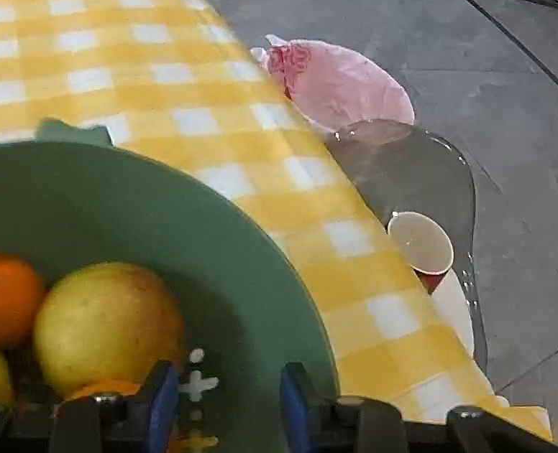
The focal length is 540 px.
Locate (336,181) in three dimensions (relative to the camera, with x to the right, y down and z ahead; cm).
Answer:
(3.8, -2.9, 35.0)

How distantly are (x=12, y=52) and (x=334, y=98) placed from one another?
22.34 inches

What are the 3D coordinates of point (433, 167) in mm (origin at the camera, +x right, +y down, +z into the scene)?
(184, -70, 620)

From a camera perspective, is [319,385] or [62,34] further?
[62,34]

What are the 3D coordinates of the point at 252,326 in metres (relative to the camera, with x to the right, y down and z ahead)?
(-0.010, 0.039, 0.210)

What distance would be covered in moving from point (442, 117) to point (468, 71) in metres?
0.330

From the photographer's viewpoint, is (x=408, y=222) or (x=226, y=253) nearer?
(x=226, y=253)

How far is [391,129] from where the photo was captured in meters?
0.614

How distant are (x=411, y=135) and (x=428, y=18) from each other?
1.204 meters

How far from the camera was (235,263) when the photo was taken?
0.209 meters

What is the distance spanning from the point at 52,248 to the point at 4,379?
6.6 cm

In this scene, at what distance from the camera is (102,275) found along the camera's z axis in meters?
0.196

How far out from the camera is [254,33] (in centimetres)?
125.2

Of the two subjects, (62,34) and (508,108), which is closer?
(62,34)

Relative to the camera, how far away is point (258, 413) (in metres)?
0.202

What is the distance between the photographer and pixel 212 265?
21.4 cm

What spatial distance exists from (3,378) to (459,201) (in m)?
0.567

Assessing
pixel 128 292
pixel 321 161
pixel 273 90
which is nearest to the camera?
pixel 128 292

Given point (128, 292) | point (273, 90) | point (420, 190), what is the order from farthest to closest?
point (420, 190) > point (273, 90) > point (128, 292)

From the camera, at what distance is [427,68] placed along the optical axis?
138.0 cm

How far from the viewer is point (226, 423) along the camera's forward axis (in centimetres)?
21.6

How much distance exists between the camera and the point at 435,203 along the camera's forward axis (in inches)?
24.72

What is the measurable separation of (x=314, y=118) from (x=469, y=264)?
0.333m
